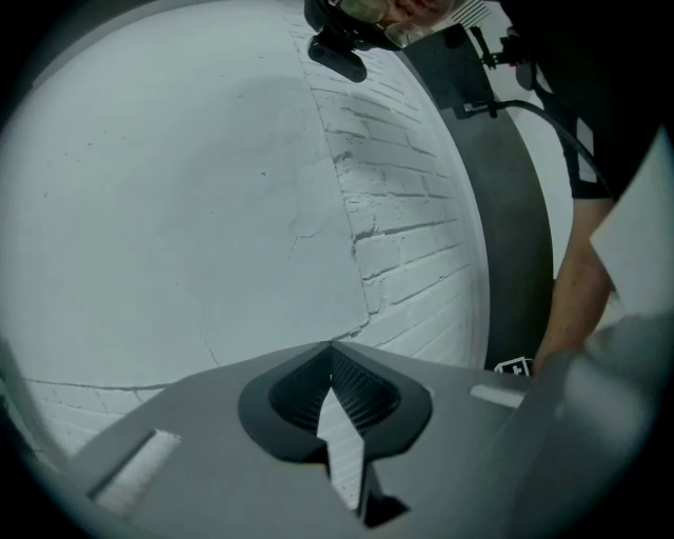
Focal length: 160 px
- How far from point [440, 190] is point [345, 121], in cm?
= 28
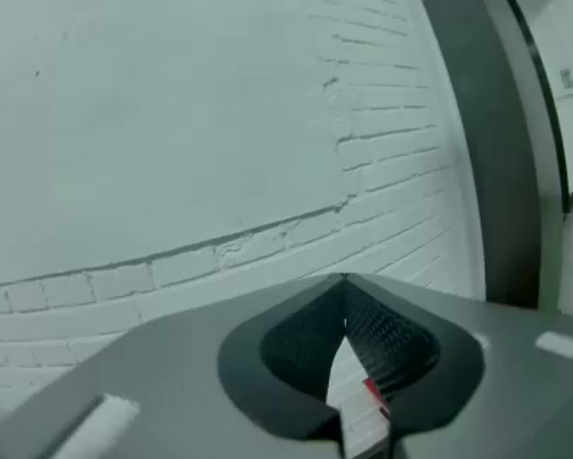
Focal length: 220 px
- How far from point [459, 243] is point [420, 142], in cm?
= 32
